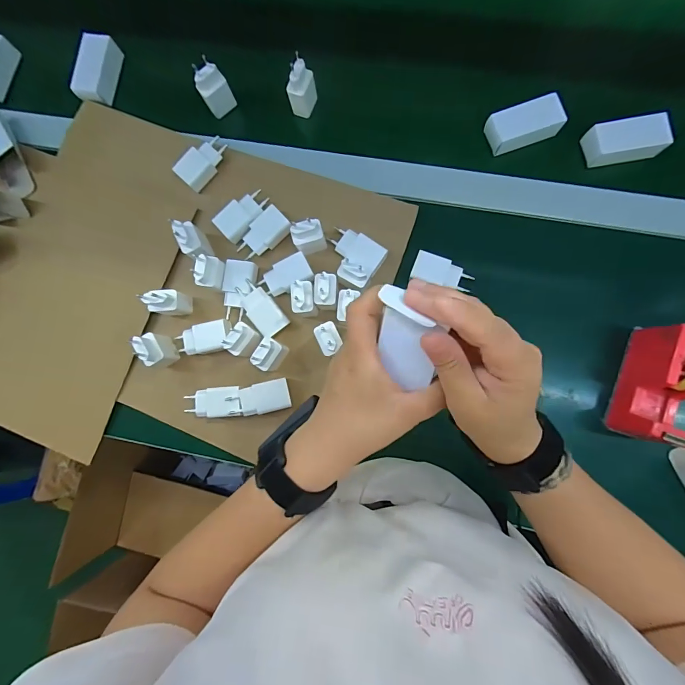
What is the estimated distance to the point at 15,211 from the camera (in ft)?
1.77

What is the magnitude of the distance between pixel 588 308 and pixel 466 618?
0.64 metres

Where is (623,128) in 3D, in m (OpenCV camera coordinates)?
(0.369, -0.281, 0.477)

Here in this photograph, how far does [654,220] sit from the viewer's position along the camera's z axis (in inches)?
22.76

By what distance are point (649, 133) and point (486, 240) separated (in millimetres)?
300

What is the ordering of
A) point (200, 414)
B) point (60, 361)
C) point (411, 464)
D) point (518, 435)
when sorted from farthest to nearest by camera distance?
1. point (60, 361)
2. point (200, 414)
3. point (411, 464)
4. point (518, 435)

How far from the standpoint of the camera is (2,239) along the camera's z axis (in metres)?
0.53

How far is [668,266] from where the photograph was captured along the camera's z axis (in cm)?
54.2

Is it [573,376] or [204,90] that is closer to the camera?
[204,90]

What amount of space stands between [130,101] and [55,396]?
0.53 m

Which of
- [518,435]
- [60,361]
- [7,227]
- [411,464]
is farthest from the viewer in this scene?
[60,361]

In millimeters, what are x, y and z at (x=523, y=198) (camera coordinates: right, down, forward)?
(331, -262, 661)

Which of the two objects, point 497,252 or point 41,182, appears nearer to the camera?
point 41,182

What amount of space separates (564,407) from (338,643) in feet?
1.38

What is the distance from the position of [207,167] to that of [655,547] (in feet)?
2.02

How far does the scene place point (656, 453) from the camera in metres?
0.45

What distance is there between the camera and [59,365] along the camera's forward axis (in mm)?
673

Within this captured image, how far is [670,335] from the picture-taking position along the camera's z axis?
40.5 centimetres

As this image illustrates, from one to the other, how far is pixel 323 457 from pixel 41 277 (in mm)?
628

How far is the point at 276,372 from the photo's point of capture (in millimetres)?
496

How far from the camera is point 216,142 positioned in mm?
512

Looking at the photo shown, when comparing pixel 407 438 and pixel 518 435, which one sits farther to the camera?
pixel 407 438

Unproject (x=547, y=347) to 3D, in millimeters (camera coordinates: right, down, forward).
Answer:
(411, 11, 725)
